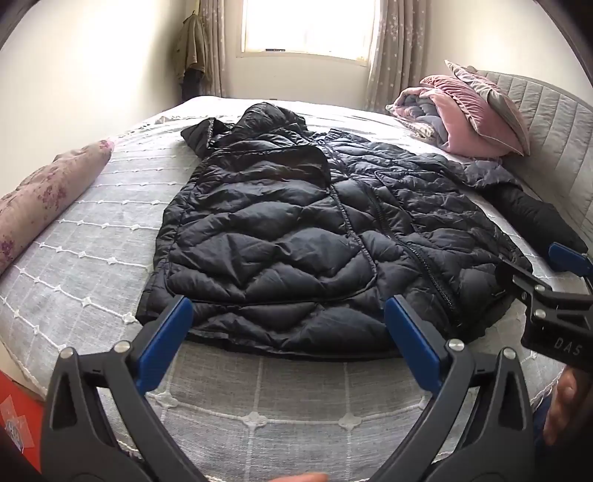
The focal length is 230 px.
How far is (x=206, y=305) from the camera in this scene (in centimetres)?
18.4

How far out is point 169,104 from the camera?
1.787 meters

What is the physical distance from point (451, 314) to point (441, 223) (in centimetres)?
17.8

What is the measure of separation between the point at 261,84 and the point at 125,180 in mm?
2288

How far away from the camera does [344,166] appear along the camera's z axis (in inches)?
17.72

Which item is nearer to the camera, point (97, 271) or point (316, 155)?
point (97, 271)

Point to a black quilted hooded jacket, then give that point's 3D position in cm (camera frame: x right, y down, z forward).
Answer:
(303, 241), at (1.5, 0.6, 24.3)

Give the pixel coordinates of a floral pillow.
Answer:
(41, 196)

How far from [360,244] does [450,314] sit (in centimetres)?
13.2

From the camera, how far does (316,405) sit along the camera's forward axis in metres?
0.145

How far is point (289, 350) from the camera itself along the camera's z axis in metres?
0.164

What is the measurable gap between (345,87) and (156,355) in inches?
105.70

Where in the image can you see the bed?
(92, 230)

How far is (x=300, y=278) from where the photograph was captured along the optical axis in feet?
0.672

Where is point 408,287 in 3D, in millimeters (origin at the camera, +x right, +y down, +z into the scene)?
(116, 50, 196)

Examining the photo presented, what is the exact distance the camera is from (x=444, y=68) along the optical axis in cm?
138.0

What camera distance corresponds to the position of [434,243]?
0.848 ft

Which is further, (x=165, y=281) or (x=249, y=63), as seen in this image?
(x=249, y=63)

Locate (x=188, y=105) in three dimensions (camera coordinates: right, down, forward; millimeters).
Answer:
(-633, -823, 1175)
